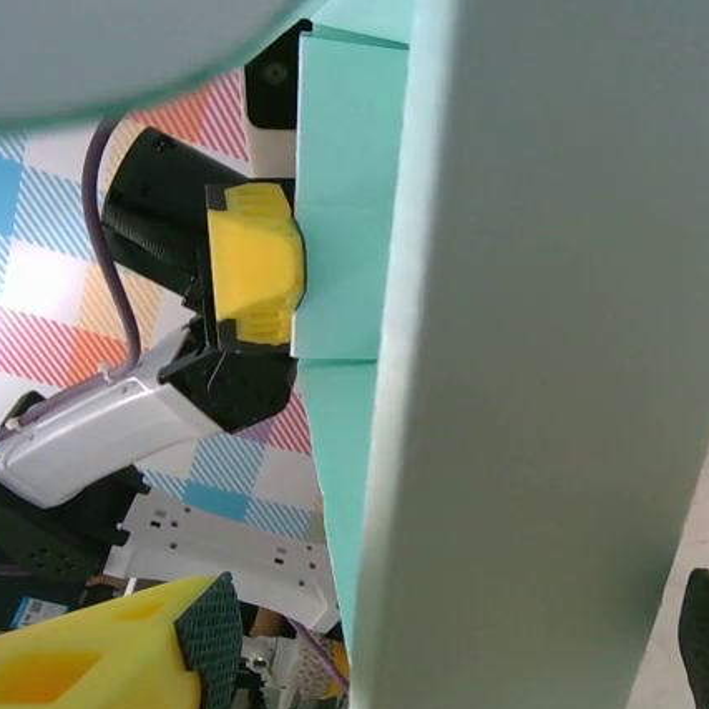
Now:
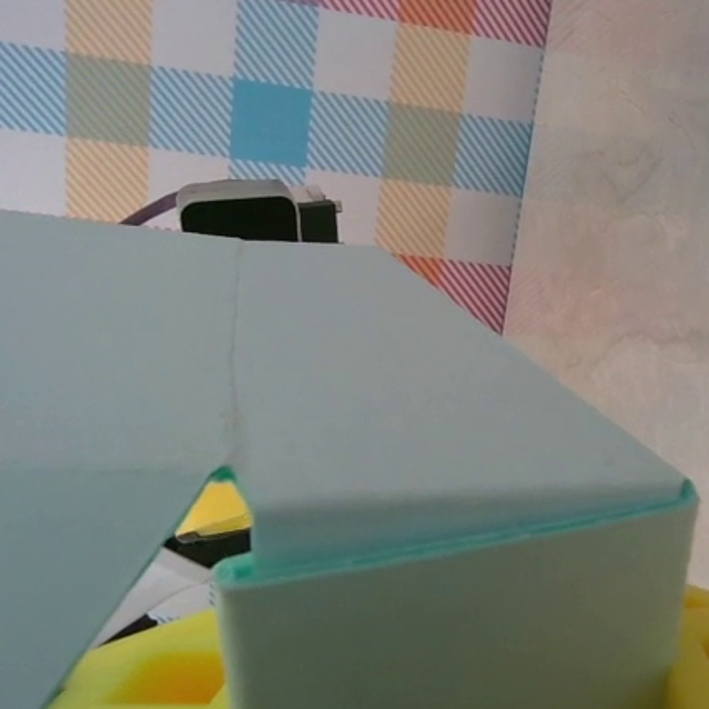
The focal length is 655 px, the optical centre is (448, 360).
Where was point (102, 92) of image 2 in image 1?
out of view
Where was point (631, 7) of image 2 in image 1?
out of view
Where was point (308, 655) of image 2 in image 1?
on the gripper
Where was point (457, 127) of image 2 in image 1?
hidden
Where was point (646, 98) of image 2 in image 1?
out of view
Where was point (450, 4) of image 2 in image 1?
out of view
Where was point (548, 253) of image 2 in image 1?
hidden
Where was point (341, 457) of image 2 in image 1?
moved
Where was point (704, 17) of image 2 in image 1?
out of view
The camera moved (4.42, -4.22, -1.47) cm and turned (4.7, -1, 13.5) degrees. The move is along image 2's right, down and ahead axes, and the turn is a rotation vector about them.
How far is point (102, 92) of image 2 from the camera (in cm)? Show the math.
Match in image 1: out of view, so can't triangulate
Estimated depth ~ 71.0 cm
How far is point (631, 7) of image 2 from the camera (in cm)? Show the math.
Match in image 1: out of view, so can't triangulate
Estimated depth ~ 50.1 cm
